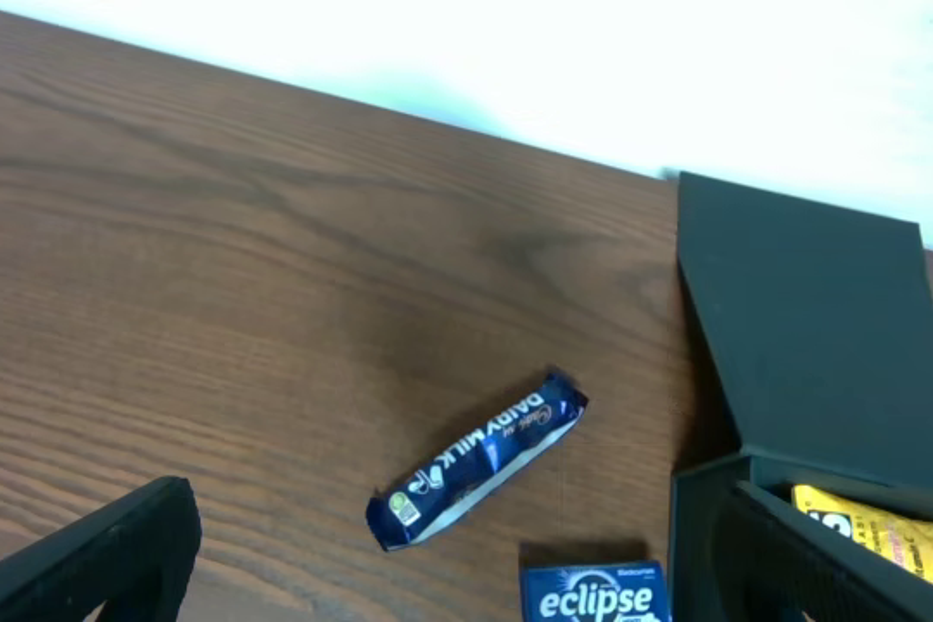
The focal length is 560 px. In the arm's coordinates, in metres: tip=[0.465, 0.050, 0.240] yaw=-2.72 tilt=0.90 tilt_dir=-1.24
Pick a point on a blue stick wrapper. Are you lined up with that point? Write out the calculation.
Blue stick wrapper: pixel (455, 481)
Where the gripper would land if lowered vertically: (399, 557)
Offset right in the image ≈ 0.029 m
Offset up in the image ≈ 0.038 m
Image right, in the arm's axes = (cos(yaw), sin(yaw)) = (cos(-2.72), sin(-2.72)) = (-0.912, -0.409)
Image up, in the arm's axes = (-sin(yaw), cos(yaw)) = (0.409, -0.912)
Move = offset right × image right + offset up × image up = 0.029 × (-0.912, -0.409) + 0.038 × (0.409, -0.912) = (-0.011, -0.047) m
New position = tip + move = (0.465, 0.050) + (-0.011, -0.047) = (0.454, 0.003) m
Length of the move = √((-0.011)² + (-0.047)²) = 0.048 m
Lined up (within 0.02 m)? 0.048 ≥ 0.02, so no
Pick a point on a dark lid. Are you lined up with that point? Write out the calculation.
Dark lid: pixel (863, 391)
Where the gripper would land if lowered vertically: (399, 557)
Offset right in the image ≈ 0.270 m
Offset up in the image ≈ 0.091 m
Image right, in the arm's axes = (cos(yaw), sin(yaw)) = (cos(-2.72), sin(-2.72)) = (-0.912, -0.409)
Image up, in the arm's axes = (-sin(yaw), cos(yaw)) = (0.409, -0.912)
Move = offset right × image right + offset up × image up = 0.270 × (-0.912, -0.409) + 0.091 × (0.409, -0.912) = (-0.209, -0.193) m
New position = tip + move = (0.465, 0.050) + (-0.209, -0.193) = (0.256, -0.143) m
Length of the move = √((-0.209)² + (-0.193)²) = 0.284 m
Lined up (within 0.02 m)? 0.284 ≥ 0.02, so no
